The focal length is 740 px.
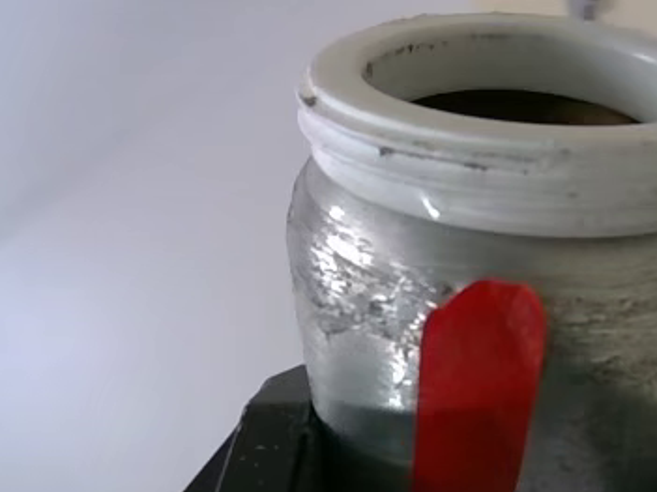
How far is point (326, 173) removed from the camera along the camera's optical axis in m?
0.066

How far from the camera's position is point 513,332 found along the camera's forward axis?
0.057 m

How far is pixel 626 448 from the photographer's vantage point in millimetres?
61

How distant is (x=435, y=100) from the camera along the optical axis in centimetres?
7.5

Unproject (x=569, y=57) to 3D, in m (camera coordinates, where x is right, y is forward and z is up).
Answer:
(0.024, 0.074, 0.019)

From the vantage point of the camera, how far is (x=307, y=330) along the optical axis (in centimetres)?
7.2

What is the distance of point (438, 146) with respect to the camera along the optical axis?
0.057 meters

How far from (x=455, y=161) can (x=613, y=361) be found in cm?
2.1

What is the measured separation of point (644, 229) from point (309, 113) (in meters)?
0.029

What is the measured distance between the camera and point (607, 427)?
0.060 metres

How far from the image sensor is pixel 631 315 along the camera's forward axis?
0.188 feet

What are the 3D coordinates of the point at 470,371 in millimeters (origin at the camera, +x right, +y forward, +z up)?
(12, 59, -10)

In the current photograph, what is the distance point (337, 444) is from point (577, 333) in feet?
0.088

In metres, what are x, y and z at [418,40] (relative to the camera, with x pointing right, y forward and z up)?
(0.009, 0.073, 0.020)

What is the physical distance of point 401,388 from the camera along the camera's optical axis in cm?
6.2

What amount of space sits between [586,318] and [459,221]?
13 mm

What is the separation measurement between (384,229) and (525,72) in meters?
0.026

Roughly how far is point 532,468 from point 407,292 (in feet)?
0.063
